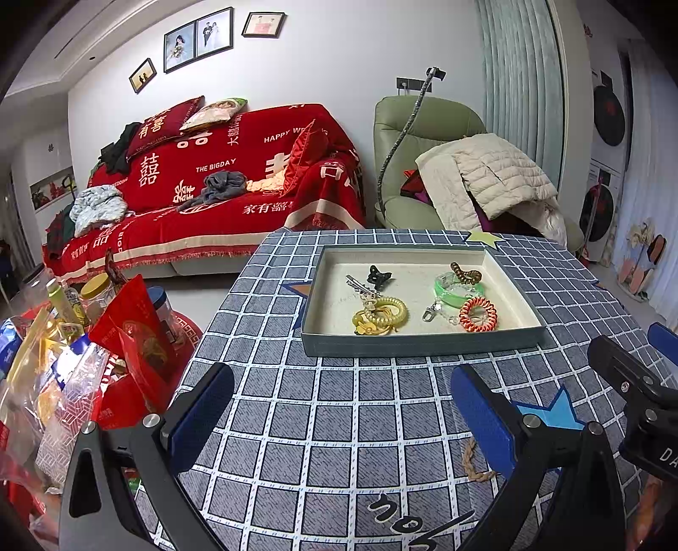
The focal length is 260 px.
| point <539, 127> depth (from camera) | 35.4 inches |
| point <373, 326> camera distance | 11.9 inches |
| point <173, 198> observed depth | 58.5 inches |
| point <297, 208> depth from viewpoint | 38.8 inches |
| depth of point <339, 455> | 7.3 inches |
